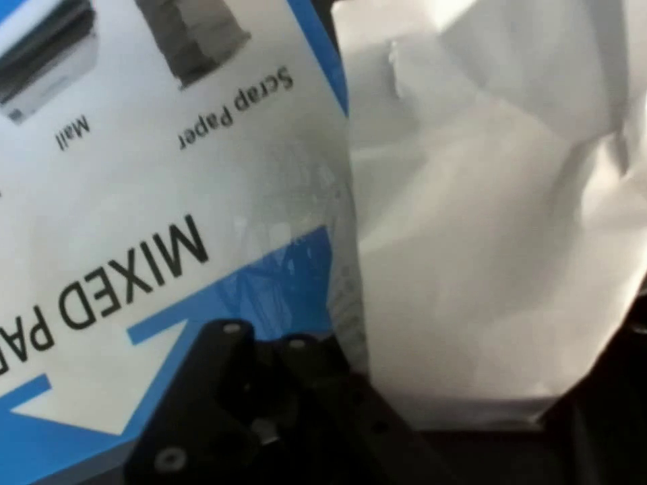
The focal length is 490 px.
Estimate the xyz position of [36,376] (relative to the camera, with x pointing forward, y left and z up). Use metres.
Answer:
(0.201, 0.117, -0.055)

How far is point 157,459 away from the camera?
83 millimetres

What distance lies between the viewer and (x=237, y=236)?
0.168m

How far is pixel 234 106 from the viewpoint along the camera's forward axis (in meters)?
0.168

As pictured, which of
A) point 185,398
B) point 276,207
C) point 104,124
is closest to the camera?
point 185,398

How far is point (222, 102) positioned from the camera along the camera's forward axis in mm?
169

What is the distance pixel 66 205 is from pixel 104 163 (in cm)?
2.4

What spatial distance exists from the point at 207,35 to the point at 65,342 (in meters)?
0.129

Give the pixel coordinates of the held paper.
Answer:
[492,236]

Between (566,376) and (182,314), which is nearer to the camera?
(566,376)

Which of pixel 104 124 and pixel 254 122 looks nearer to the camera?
pixel 254 122

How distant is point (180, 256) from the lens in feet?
0.575

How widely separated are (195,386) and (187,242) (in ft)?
0.262

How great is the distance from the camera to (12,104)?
0.198m

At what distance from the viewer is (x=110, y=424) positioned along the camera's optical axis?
0.624ft

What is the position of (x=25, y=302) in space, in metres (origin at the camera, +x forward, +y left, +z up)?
(0.200, 0.121, -0.025)

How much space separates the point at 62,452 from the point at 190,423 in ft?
0.476

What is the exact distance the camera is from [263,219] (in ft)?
0.542
